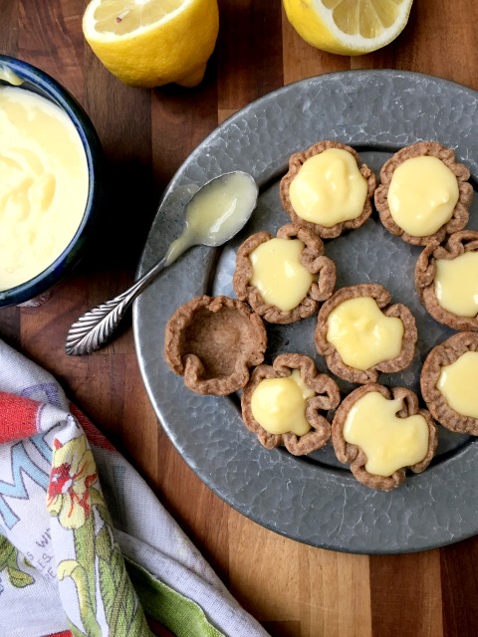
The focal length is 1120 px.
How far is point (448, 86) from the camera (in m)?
0.561
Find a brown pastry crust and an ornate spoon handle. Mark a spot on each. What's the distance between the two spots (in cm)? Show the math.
Brown pastry crust: at (360, 455), depth ≈ 54.9 cm
Ornate spoon handle: at (106, 317), depth ≈ 55.8 cm
Offset across the image ≈ 14.4 cm
Depth offset = 55.8 - 54.9 = 0.9 cm
Distance = √(offset across the image² + depth offset²) = √(14.4² + 0.9²) = 14.4 cm
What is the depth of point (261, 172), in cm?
56.6
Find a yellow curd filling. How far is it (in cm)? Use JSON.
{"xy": [385, 434], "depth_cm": 54.7}
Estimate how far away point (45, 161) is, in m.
0.524
